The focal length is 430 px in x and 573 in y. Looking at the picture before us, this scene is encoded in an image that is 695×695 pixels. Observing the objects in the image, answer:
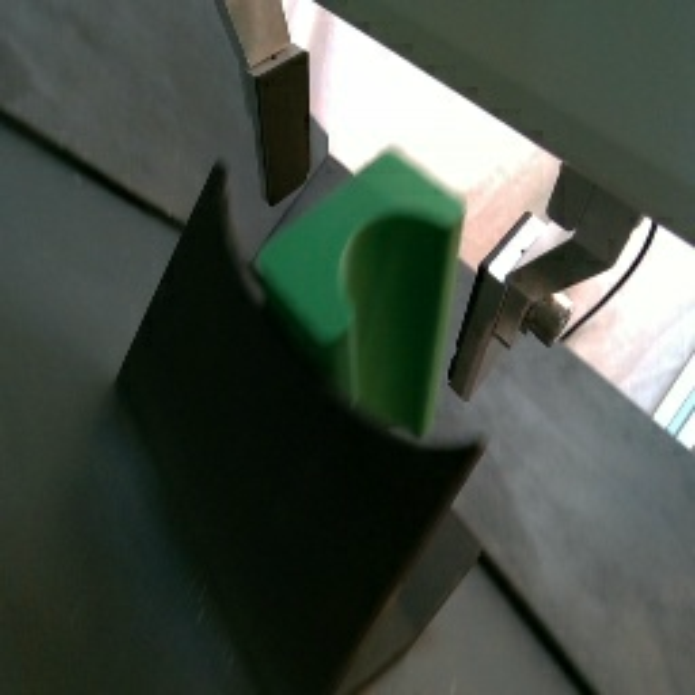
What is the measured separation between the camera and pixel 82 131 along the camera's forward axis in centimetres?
31.4

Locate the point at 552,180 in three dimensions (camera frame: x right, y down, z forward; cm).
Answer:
(26.5, -15.9, 52.5)

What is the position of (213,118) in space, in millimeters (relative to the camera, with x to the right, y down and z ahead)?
(-127, -176, 426)

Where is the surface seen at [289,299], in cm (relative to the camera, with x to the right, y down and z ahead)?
(-1.4, -1.1, 12.1)

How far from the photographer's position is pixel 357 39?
71.3cm

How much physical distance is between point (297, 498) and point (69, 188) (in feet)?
0.847

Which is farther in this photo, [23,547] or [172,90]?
[172,90]

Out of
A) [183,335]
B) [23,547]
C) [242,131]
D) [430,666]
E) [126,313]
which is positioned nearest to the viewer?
[23,547]

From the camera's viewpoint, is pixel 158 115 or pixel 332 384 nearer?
pixel 332 384

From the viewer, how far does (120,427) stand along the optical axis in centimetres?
14.7

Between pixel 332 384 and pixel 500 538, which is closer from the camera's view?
pixel 332 384

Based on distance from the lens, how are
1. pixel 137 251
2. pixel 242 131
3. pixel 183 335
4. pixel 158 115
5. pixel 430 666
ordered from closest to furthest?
pixel 183 335 → pixel 430 666 → pixel 137 251 → pixel 158 115 → pixel 242 131

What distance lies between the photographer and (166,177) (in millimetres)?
375

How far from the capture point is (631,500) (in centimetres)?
32.3

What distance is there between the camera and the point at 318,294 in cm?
12.0

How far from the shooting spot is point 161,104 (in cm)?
37.5

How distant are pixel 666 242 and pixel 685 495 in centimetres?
24.1

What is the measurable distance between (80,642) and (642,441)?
0.408m

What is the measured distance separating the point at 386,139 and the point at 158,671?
2.154 feet

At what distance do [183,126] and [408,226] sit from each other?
33.4 cm

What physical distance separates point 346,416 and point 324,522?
2.1 cm

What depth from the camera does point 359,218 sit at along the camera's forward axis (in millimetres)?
133

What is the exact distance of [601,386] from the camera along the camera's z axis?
38.6cm
